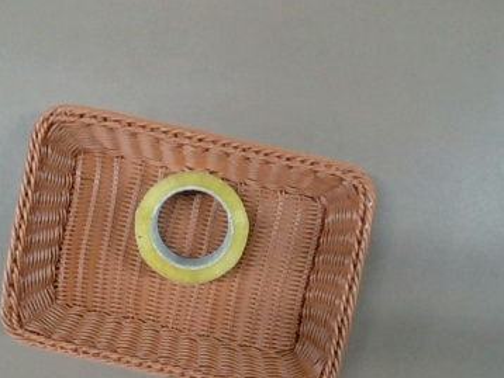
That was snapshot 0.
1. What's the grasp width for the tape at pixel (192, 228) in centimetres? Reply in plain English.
It's about 11.3 cm across.
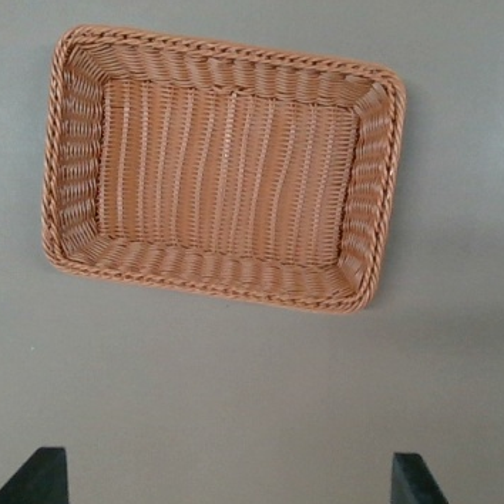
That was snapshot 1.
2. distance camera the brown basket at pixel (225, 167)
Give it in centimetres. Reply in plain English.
Close to 60.0 cm.
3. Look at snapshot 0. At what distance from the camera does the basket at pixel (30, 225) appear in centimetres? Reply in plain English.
The depth is 55.6 cm.
